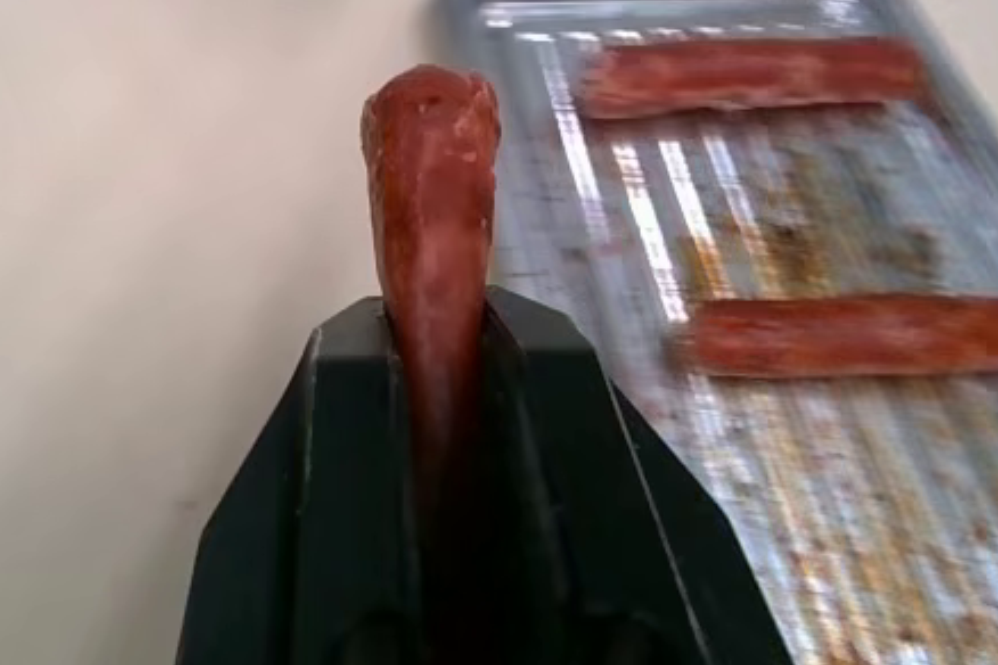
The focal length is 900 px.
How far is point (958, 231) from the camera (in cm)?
21.9
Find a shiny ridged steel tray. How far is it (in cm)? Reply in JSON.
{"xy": [933, 524], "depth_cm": 18.7}
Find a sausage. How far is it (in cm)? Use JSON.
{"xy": [855, 335], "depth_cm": 18.9}
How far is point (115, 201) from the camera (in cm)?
19.8
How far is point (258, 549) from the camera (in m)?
0.063
